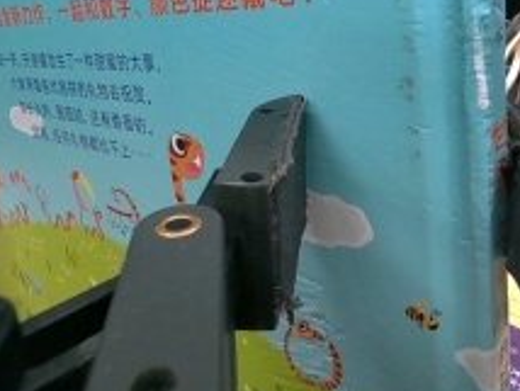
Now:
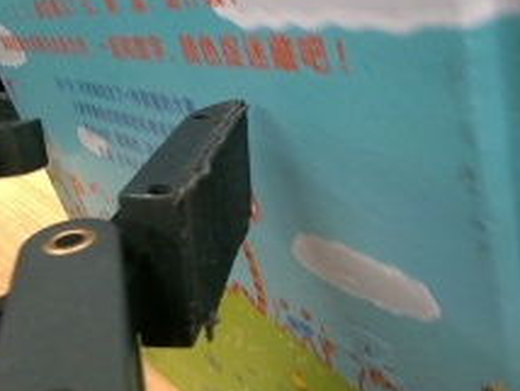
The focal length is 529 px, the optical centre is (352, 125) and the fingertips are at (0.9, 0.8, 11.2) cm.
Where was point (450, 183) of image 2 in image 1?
[391, 95]
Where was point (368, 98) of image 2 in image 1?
[325, 23]
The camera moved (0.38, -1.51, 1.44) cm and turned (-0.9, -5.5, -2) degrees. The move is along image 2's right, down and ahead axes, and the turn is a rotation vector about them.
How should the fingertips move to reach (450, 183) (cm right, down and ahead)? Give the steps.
Match in image 1: (391, 95)
Lens distortion: small
Without the rotation = (391, 95) rotated by (0.9, 5.5, 2) degrees = (444, 89)
Disparity in y = 89 − 183 = -94 px
Pixels from centre = 89 − 125 = -36 px
Depth = (focal length × move down − pixels from centre × move ahead) ÷ disparity = (529 × (-1.51) − (-36) × 1.44) ÷ (-94) = (-798.79 − (-51.84)) ÷ (-94) = -746.95 ÷ (-94) = 7.9 cm
Right of the camera = (x − centre x) × depth ÷ focal length = (450 − 352) × 7.9 ÷ 529 = 1.5 cm
Down from the camera = (y − centre y) × depth ÷ focal length = (183 − 125) × 7.9 ÷ 529 = 0.9 cm
Offset = (right, down, depth) − fingertips = (1.5, 0.9, 7.9) − (0.9, 0.8, 11.2) = (0.6, 0.1, -3.3) cm
Between the fingers? maybe
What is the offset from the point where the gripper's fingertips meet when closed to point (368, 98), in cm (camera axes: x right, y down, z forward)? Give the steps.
Match in image 1: (325, 23)
Lens distortion: small
Without the rotation = (325, 23) rotated by (0.9, 5.5, 2) degrees = (380, 14)
Disparity in y = 14 − 98 = -84 px
Pixels from centre = 14 − 125 = -111 px
Depth = (focal length × move down − pixels from centre × move ahead) ÷ disparity = (529 × (-1.51) − (-111) × 1.44) ÷ (-84) = (-798.79 − (-159.84)) ÷ (-84) = -638.95 ÷ (-84) = 7.6 cm
Right of the camera = (x − centre x) × depth ÷ focal length = (368 − 352) × 7.6 ÷ 529 = 0.2 cm
Down from the camera = (y − centre y) × depth ÷ focal length = (98 − 125) × 7.6 ÷ 529 = -0.4 cm
Offset = (right, down, depth) − fingertips = (0.2, -0.4, 7.6) − (0.9, 0.8, 11.2) = (-0.7, -1.2, -3.6) cm
Between the fingers? no
